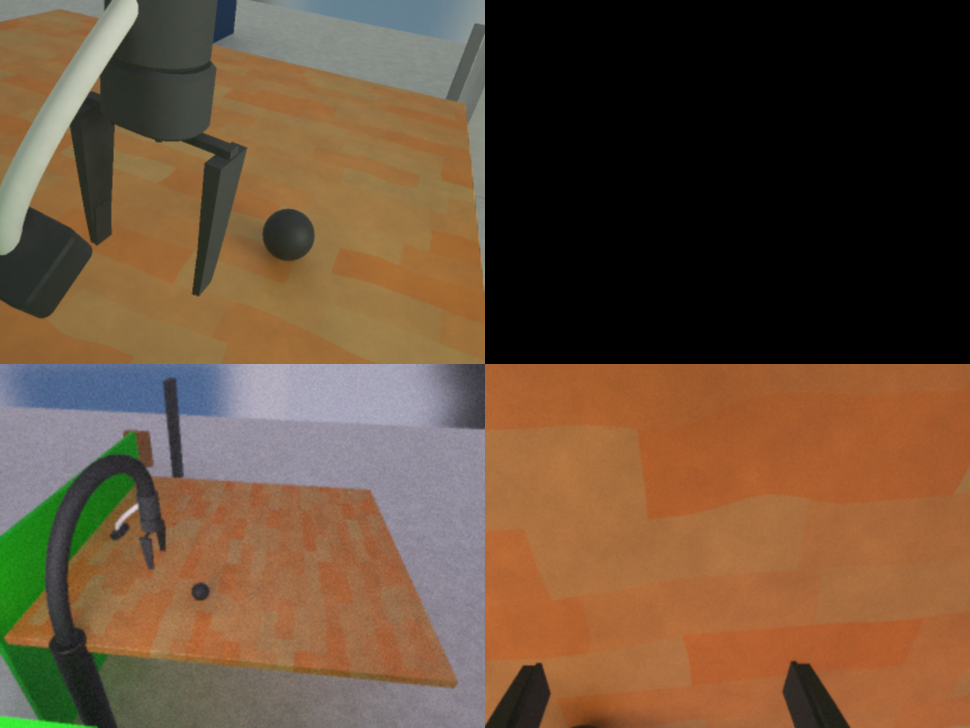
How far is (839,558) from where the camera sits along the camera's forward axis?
0.208 metres

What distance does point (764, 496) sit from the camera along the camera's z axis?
0.585ft

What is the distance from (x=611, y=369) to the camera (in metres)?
0.135

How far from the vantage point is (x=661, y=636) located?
0.213 m

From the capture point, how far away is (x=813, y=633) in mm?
237

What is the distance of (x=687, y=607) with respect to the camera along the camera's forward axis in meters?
0.205

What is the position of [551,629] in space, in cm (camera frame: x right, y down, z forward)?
(-11.4, 5.5, 19.4)

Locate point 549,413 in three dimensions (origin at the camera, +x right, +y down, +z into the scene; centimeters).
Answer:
(-7.9, -5.9, 13.7)

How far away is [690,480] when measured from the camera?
0.166 m

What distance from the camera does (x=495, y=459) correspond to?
140 millimetres

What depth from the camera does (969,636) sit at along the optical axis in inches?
10.42
